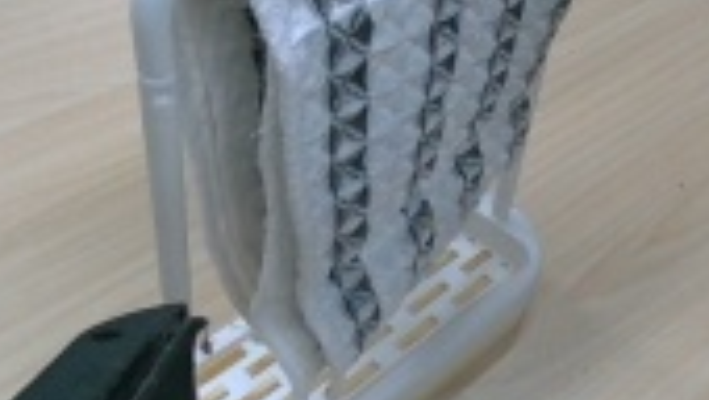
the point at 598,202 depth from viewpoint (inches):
16.2
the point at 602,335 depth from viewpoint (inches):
13.9
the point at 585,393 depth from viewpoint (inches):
13.1
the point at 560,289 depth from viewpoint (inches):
14.5
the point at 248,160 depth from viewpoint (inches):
8.5
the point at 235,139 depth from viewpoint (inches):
8.3
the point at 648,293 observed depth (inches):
14.6
